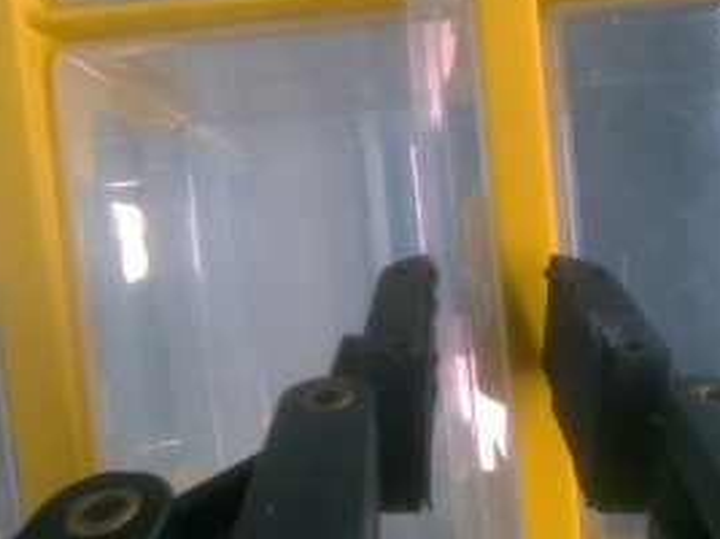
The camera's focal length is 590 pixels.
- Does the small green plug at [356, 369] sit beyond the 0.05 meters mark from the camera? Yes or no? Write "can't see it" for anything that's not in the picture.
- can't see it
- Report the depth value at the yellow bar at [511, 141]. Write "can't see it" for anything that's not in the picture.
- Approx. 0.105 meters
